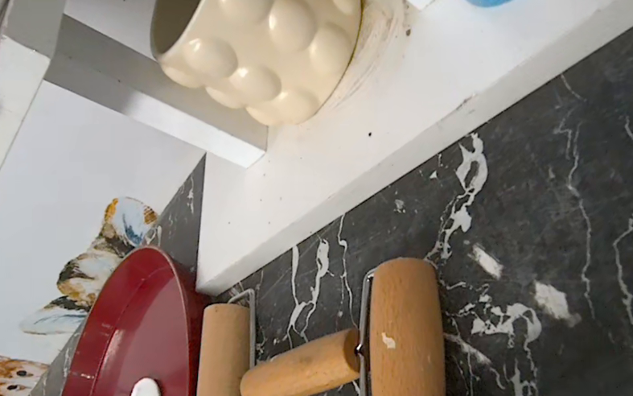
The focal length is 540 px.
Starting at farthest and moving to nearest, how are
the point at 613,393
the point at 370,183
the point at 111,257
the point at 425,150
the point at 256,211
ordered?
the point at 111,257, the point at 256,211, the point at 370,183, the point at 425,150, the point at 613,393

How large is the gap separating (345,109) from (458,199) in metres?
0.09

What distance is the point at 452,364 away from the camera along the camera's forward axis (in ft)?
0.69

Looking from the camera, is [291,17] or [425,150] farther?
[291,17]

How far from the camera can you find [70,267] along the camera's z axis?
660mm

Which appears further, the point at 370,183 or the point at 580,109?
the point at 370,183

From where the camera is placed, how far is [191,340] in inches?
13.93

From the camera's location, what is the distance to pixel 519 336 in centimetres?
18.8

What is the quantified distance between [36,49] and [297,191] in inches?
5.56

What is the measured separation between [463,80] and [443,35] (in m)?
0.03

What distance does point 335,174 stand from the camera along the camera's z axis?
0.29m

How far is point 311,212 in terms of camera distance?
304 mm

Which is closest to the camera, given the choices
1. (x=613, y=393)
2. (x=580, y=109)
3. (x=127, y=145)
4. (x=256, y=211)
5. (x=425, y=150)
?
(x=613, y=393)

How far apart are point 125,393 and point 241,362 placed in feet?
0.74

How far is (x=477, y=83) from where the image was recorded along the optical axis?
0.23 meters

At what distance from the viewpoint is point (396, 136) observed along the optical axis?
0.26 meters

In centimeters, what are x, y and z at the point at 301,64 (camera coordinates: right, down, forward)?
(-0.6, -6.3, 29.8)

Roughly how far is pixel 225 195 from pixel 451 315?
0.724ft

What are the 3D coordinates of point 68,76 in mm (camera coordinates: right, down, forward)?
(-127, -57, 318)

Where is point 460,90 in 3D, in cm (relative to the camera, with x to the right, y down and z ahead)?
(6.3, -4.2, 23.3)

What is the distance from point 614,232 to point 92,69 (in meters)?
0.27

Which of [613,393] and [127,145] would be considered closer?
[613,393]

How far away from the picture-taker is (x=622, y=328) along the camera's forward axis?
6.21 inches
